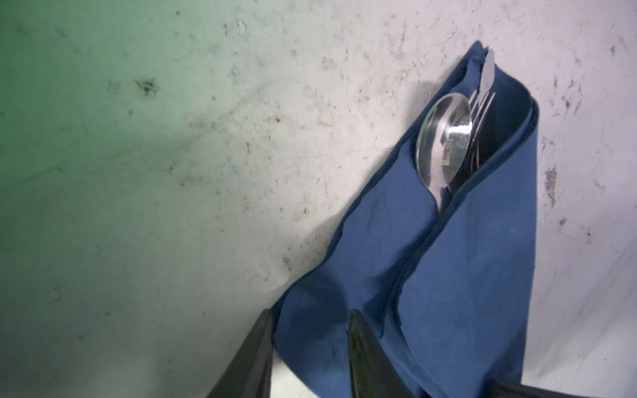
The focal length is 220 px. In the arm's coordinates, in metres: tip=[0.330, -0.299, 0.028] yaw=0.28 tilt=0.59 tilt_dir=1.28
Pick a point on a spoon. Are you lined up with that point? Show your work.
Spoon: at (444, 138)
Spot straight below the gripper: (307, 320)
Error right in the image ≈ 0.069 m
Error up in the image ≈ 0.078 m
Image right, in the arm's axes = (cos(yaw), sin(yaw)) = (cos(0.28), sin(0.28)) = (0.961, 0.276)
Image up, in the arm's axes = (-sin(yaw), cos(yaw)) = (-0.276, 0.961)
Move = error right × image right + error up × image up = 0.069 × (0.961, 0.276) + 0.078 × (-0.276, 0.961) = (0.045, 0.094) m
Target = tip + move = (0.330, -0.299) + (0.045, 0.094) = (0.375, -0.205) m
Length of the move = √(0.045² + 0.094²) = 0.104 m
Lined up (within 0.02 m)? 0.104 ≥ 0.02, so no
